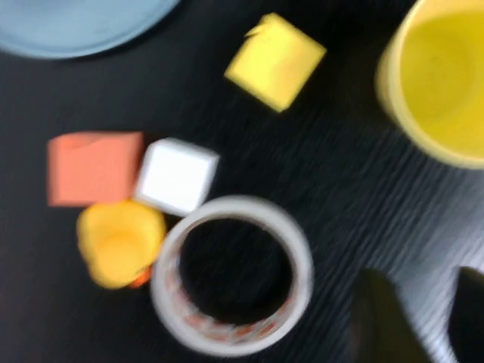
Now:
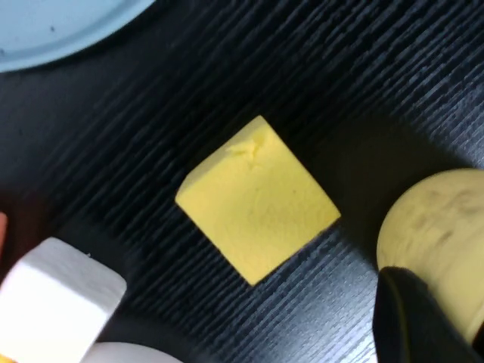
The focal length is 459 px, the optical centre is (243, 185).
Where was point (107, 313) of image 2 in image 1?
[211, 173]
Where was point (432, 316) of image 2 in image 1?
on the gripper
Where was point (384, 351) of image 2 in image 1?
on the gripper
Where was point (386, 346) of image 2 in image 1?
on the gripper
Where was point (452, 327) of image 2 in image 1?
on the gripper
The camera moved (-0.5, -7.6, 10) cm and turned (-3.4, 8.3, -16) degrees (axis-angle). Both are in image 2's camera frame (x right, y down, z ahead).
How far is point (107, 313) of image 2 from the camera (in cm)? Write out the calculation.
Match in image 1: (211, 173)
Lens distortion: small
With the camera's turn undone = (211, 173) rotated by (3.4, -8.3, 16) degrees = (152, 127)
Shift in y = 127 − 313 = -186 px
Pixels from centre = 127 − 185 = -58 px
Depth = (focal length × move down − pixels from centre × move ahead) ÷ shift = (459 × (-7.6) − (-58) × 10) ÷ (-186) = (-3488.4 − (-580)) ÷ (-186) = -2908.4 ÷ (-186) = 15.6 cm
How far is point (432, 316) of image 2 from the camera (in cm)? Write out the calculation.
Match in image 1: it moves with the camera, so can't triangulate
Depth by eye ≈ 8.9 cm
